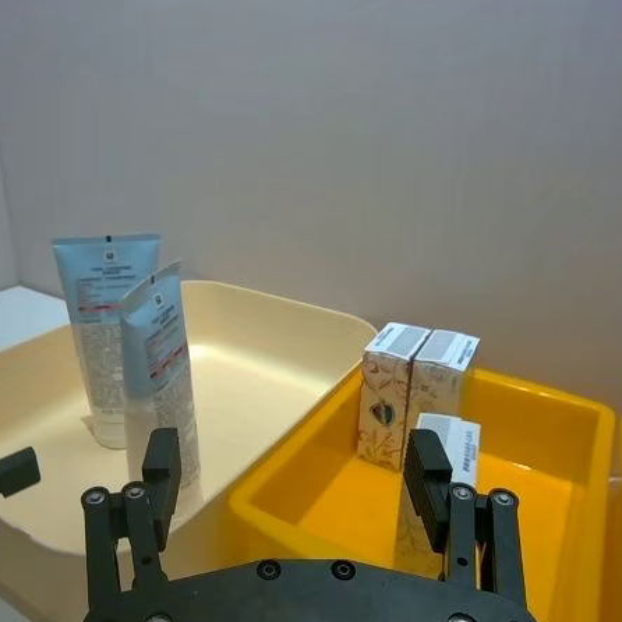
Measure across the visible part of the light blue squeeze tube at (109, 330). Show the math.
Real size ≈ 17.3 cm
Opposite edges: (106, 236), (115, 448)
Apparent size = sqrt((115 - 106)^2 + (448 - 236)^2) = 212 px
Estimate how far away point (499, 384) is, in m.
0.427
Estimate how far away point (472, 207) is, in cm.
42.7
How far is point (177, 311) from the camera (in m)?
0.347
